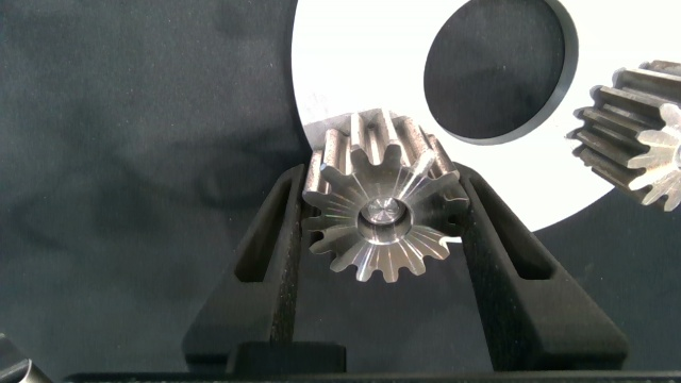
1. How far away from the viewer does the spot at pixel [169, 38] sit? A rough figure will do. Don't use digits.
eleven centimetres
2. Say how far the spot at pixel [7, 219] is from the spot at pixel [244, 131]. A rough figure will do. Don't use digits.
eleven centimetres
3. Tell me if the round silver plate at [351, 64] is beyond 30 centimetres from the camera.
no
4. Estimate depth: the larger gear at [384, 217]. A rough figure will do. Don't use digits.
eleven centimetres
